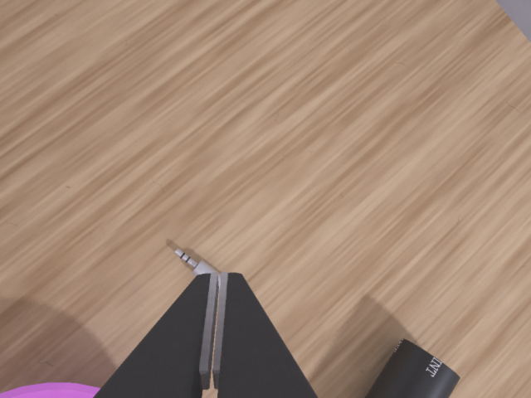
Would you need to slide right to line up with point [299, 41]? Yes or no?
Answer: yes
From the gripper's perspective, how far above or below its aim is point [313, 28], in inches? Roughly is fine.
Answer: 2 inches up
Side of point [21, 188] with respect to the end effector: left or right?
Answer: left
